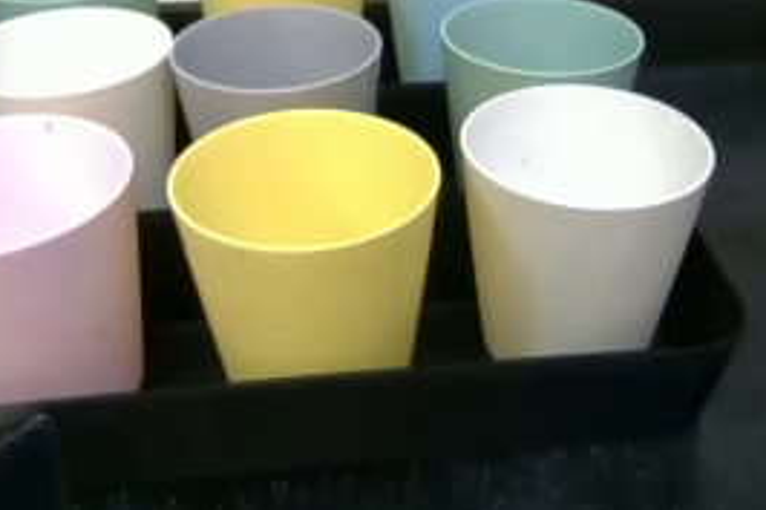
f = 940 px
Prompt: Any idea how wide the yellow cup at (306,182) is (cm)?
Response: 6.5

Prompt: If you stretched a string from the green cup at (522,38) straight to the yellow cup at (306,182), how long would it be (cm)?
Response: 12.6

